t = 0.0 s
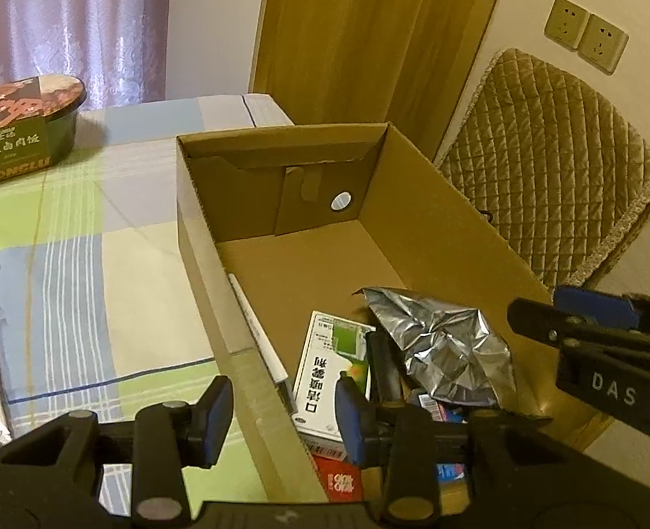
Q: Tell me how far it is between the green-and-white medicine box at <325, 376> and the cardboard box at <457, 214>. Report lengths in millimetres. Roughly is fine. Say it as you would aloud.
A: one hundred seventy-five millimetres
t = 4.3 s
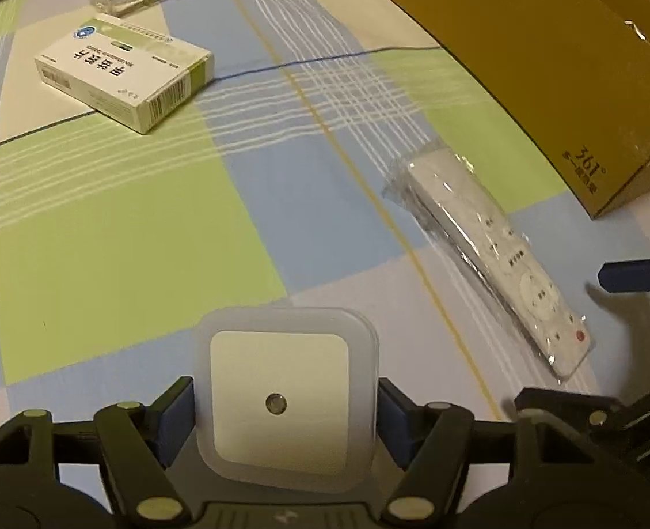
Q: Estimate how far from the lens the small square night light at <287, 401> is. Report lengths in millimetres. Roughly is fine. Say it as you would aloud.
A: one hundred twenty-six millimetres
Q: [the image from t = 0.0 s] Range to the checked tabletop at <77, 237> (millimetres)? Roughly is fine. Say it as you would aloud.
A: three hundred eighty-nine millimetres
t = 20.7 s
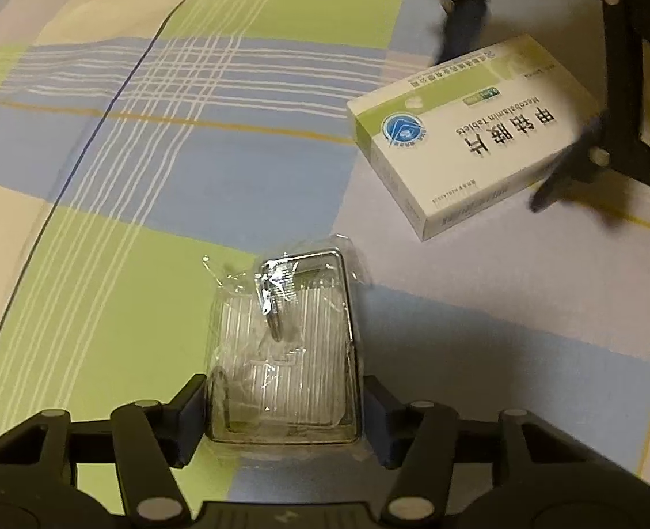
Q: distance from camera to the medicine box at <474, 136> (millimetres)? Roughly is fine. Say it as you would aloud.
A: one hundred eighty-three millimetres
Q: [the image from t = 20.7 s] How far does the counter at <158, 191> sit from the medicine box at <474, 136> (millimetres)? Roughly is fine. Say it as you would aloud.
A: one hundred sixty-four millimetres
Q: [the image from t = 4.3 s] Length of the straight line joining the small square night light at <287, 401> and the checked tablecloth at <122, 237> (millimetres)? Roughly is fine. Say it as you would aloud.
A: one hundred thirty-five millimetres
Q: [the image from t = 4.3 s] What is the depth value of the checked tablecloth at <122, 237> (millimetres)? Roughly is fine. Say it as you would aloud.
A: two hundred six millimetres
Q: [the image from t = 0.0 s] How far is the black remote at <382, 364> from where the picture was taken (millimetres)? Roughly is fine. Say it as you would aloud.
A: three hundred nineteen millimetres
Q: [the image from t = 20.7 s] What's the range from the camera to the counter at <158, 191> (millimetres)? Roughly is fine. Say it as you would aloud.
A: two hundred nineteen millimetres
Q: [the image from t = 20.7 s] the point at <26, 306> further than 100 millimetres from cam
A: yes
